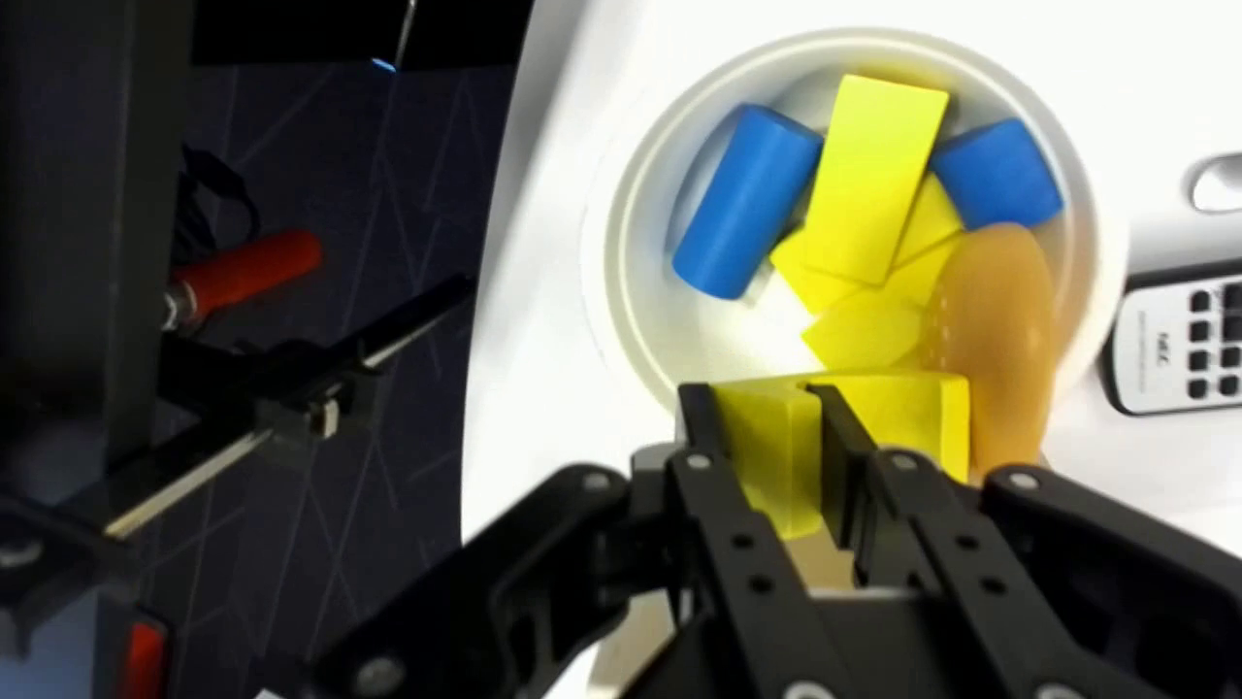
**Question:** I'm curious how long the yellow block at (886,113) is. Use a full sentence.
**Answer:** Measured end to end, the yellow block at (886,113) is approximately 60mm.

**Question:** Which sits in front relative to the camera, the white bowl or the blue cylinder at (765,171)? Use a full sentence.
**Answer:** Of the white bowl and the blue cylinder at (765,171), the lower depth value goes to the blue cylinder.

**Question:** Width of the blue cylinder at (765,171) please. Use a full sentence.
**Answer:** To fit around the blue cylinder at (765,171), the fingers should spread 28mm.

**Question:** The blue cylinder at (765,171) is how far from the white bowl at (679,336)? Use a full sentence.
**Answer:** In the real scene, the white bowl at (679,336) and the blue cylinder at (765,171) are separated by 74mm, point to point.

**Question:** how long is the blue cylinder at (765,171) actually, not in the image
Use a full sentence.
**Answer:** Measured along its longest side, the blue cylinder at (765,171) is about 64mm.

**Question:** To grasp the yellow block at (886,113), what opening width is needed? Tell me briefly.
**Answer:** The breadth of the yellow block at (886,113) is about 30mm.

